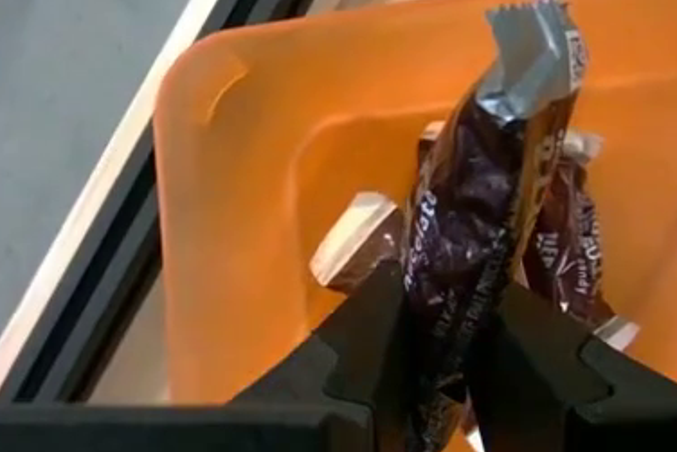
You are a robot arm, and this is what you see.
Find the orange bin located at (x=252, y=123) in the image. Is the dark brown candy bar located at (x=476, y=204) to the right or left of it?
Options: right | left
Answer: right
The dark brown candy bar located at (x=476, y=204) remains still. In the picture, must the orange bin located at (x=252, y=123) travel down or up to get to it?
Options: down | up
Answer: down
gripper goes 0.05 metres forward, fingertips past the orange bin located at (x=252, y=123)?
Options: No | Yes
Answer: No
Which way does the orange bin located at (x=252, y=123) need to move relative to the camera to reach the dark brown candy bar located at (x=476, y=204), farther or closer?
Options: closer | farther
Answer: closer
